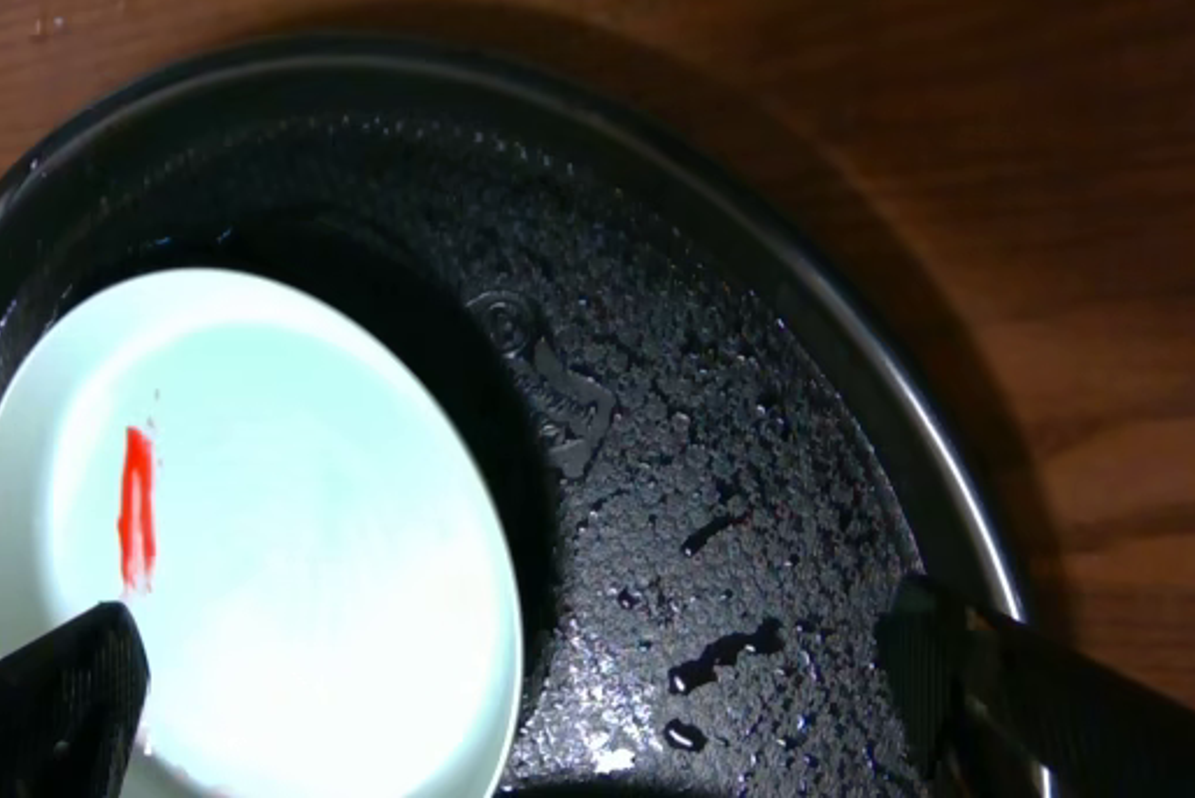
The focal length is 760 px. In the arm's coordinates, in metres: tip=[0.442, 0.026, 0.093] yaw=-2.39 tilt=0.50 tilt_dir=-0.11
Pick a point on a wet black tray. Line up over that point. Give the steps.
Wet black tray: pixel (724, 473)
Where the gripper would land: (626, 495)
Error right in the picture ≈ 0.023 m
Error up in the picture ≈ 0.007 m
Picture right, in the arm's axes = (cos(yaw), sin(yaw)) = (cos(-2.39), sin(-2.39)) = (-0.731, -0.683)
Picture up, in the arm's axes = (-sin(yaw), cos(yaw)) = (0.683, -0.731)
Move = error right × picture right + error up × picture up = 0.023 × (-0.731, -0.683) + 0.007 × (0.683, -0.731) = (-0.012, -0.021) m
Target = tip + move = (0.442, 0.026) + (-0.012, -0.021) = (0.430, 0.005) m
Distance to move = √((-0.012)² + (-0.021)²) = 0.024 m
Lined up already (within 0.02 m)? 0.024 ≥ 0.02, so no
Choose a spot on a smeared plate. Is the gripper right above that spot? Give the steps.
Smeared plate: pixel (321, 601)
Where the gripper would land: (626, 495)
Error right in the picture ≈ -0.087 m
Error up in the picture ≈ -0.038 m
Picture right, in the arm's axes = (cos(yaw), sin(yaw)) = (cos(-2.39), sin(-2.39)) = (-0.731, -0.683)
Picture up, in the arm's axes = (-sin(yaw), cos(yaw)) = (0.683, -0.731)
Move = error right × picture right + error up × picture up = -0.087 × (-0.731, -0.683) + (-0.038) × (0.683, -0.731) = (0.038, 0.087) m
Target = tip + move = (0.442, 0.026) + (0.038, 0.087) = (0.480, 0.113) m
Distance to move = √(0.038² + 0.087²) = 0.095 m
Lined up (within 0.02 m)? 0.095 ≥ 0.02, so no
